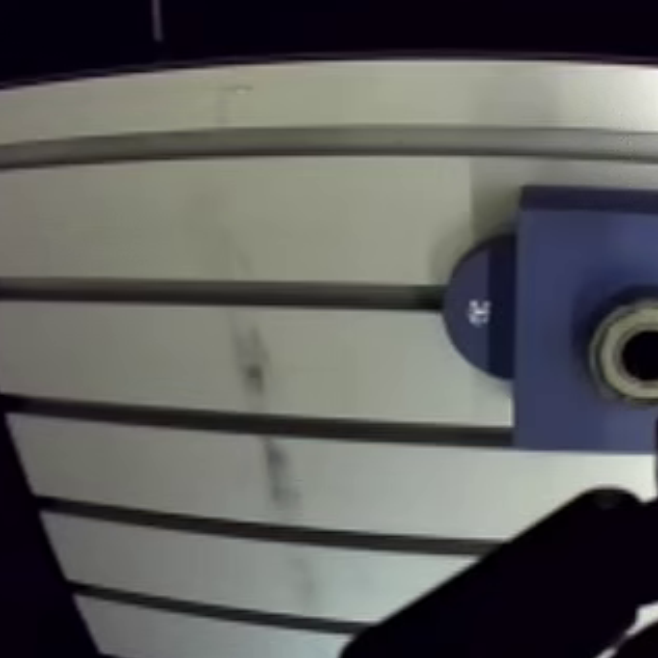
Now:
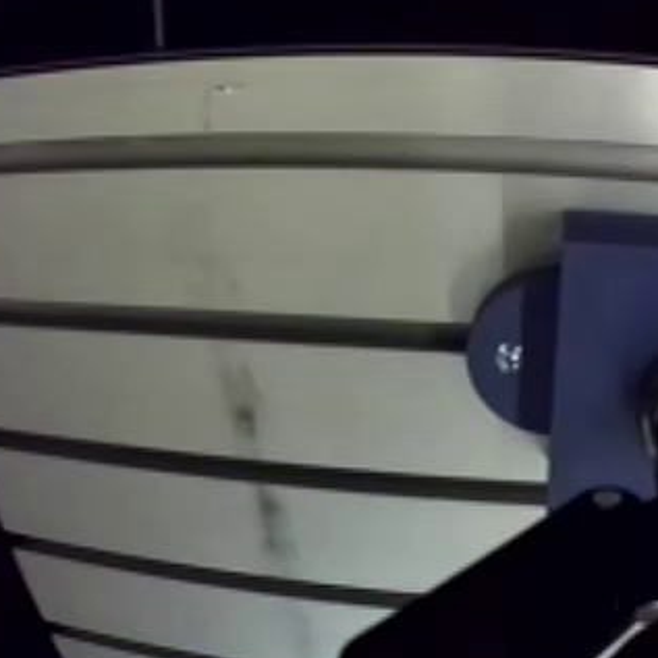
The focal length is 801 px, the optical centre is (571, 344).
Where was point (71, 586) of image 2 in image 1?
[93, 545]
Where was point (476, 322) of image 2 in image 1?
[450, 284]
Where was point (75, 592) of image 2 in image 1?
[97, 551]
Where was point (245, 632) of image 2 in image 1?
[253, 580]
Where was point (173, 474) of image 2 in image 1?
[189, 430]
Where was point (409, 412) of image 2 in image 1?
[396, 365]
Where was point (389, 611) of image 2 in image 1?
[382, 553]
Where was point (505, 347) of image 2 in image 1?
[475, 303]
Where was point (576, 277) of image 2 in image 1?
[532, 242]
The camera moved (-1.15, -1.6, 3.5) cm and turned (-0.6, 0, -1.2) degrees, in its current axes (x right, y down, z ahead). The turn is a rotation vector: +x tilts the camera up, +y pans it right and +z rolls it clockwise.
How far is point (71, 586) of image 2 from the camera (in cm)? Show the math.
Same point in image 1: (93, 545)
Lens distortion: too large to triangulate
Depth by eye ~ 26.0 cm
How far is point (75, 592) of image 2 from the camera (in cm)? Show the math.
Same point in image 1: (97, 551)
Lens distortion: too large to triangulate
Depth by eye ~ 26.1 cm
